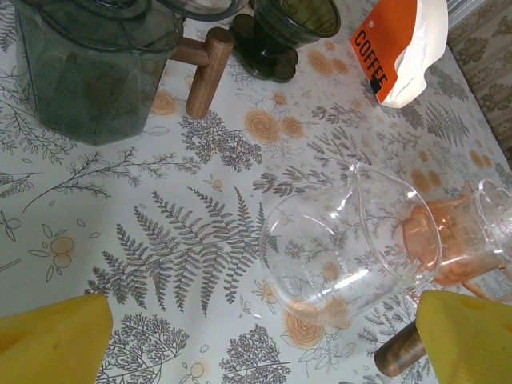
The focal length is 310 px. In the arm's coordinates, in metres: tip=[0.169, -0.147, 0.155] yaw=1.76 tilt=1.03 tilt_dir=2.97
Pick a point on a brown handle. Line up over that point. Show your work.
Brown handle: at (404, 348)
Going straight down, the gripper lands at: (153, 331)
Error right in the picture ≈ 0.165 m
Error up in the picture ≈ -0.011 m
Picture right, in the arm's axes = (cos(yaw), sin(yaw)) = (cos(1.76), sin(1.76)) = (-0.188, 0.982)
Picture up, in the arm's axes = (-sin(yaw), cos(yaw)) = (-0.982, -0.188)
Move = error right · picture right + error up · picture up = 0.165 · (-0.188, 0.982) + (-0.011) · (-0.982, -0.188) = (-0.020, 0.164) m
Target = tip + move = (0.169, -0.147) + (-0.020, 0.164) = (0.149, 0.017) m
Distance to move = √((-0.020)² + 0.164²) = 0.165 m
Lined up before moving (within 0.02 m)? 0.165 ≥ 0.02, so no
